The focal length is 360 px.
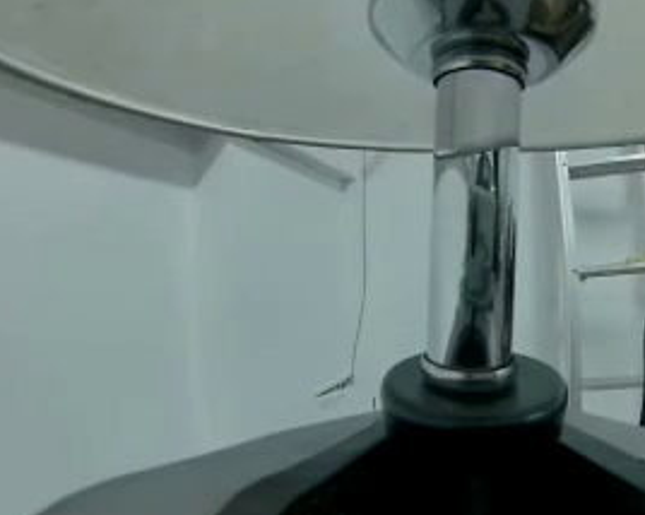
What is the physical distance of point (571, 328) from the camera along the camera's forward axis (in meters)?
0.874

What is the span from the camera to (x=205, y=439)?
92.8 cm

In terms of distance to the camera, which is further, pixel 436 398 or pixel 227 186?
pixel 227 186

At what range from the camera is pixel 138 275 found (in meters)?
0.831

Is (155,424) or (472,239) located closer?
(472,239)

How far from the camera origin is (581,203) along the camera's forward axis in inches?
42.00

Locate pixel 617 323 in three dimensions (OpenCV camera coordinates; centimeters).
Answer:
(99.0, 25.9, 96.9)

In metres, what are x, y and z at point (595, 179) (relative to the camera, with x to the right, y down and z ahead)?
(0.967, -0.284, 1.037)

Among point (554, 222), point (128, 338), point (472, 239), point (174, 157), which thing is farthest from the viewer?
point (554, 222)

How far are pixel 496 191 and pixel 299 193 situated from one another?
118.5cm

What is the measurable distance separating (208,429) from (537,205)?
1.266 m

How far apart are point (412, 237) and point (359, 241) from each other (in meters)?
0.204

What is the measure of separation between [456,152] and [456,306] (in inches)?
1.38

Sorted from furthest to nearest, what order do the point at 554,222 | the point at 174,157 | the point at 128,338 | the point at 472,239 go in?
the point at 554,222 → the point at 174,157 → the point at 128,338 → the point at 472,239

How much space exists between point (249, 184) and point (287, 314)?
0.403 meters

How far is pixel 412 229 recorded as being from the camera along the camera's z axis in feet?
4.396

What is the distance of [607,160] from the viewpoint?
34.20 inches

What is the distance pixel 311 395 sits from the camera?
3.955 feet

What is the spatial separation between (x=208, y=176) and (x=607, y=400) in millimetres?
1453

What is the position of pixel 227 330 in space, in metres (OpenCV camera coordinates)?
(-0.250, 0.189, 0.992)

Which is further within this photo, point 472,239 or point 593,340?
point 593,340

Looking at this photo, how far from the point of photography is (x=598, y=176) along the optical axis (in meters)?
1.031

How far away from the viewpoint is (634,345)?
0.931 metres
